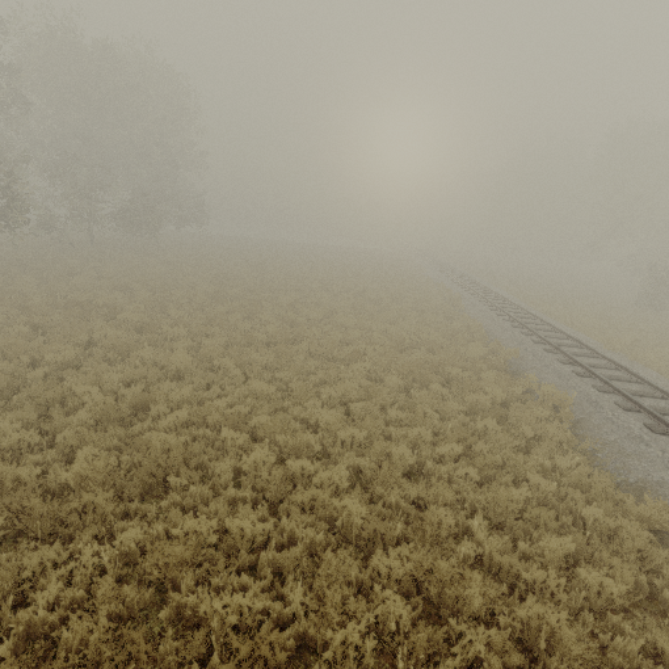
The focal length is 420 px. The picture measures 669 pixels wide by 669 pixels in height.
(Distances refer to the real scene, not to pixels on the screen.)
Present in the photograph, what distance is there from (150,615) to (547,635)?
191 inches

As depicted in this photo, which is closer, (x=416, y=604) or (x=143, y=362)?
(x=416, y=604)

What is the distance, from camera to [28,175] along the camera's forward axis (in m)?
25.4

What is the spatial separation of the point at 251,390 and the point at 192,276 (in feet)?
56.8

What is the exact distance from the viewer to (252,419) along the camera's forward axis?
9834 millimetres

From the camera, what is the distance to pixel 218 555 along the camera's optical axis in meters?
6.08

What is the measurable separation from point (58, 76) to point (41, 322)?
74.7ft

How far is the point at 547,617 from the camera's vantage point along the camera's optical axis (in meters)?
5.15

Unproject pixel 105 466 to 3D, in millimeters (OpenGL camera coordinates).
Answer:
(-4070, -2332, -7660)

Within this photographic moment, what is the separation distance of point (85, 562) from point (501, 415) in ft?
29.1

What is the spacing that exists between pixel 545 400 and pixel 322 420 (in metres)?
6.75

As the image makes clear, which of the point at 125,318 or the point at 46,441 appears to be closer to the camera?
the point at 46,441

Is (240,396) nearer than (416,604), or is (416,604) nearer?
(416,604)

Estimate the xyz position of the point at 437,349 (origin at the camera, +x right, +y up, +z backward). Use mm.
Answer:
(3822, -530, -15476)

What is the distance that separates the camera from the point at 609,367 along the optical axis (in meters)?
14.5

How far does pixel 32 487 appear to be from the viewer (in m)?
6.80

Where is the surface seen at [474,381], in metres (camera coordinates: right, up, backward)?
(4.47, -1.46, -13.36)

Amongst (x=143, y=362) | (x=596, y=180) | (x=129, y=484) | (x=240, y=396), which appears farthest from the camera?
(x=596, y=180)

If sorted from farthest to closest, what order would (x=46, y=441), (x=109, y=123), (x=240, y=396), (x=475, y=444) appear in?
1. (x=109, y=123)
2. (x=240, y=396)
3. (x=475, y=444)
4. (x=46, y=441)

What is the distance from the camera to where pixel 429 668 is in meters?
4.64

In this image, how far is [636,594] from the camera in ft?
20.5
